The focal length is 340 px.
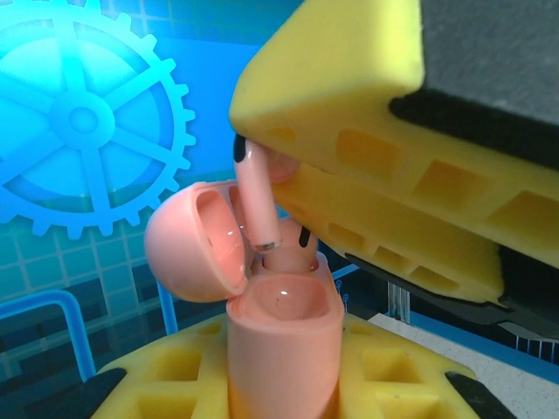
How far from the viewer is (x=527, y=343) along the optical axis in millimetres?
645

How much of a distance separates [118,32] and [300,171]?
454 mm

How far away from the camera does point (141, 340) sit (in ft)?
1.575

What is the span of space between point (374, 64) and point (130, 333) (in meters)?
0.521

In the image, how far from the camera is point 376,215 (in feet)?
0.245

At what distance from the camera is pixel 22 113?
0.375 metres

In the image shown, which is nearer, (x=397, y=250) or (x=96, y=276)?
(x=397, y=250)

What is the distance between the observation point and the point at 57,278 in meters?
0.410

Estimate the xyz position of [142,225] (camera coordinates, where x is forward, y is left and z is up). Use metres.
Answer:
(0.468, 0.188, -0.023)

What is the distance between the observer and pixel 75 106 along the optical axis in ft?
1.327

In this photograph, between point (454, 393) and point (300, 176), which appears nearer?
point (454, 393)

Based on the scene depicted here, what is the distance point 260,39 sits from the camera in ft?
1.807

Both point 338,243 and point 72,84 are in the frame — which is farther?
point 72,84

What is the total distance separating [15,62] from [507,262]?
47.9 centimetres

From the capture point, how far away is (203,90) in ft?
1.644

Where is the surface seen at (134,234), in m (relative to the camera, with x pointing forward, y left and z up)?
(0.462, 0.197, -0.035)

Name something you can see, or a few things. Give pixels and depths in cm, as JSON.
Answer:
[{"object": "charging case", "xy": [284, 341], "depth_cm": 5.2}, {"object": "earbud", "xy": [255, 196], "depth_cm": 6.2}]

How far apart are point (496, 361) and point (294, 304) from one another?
2.406 feet
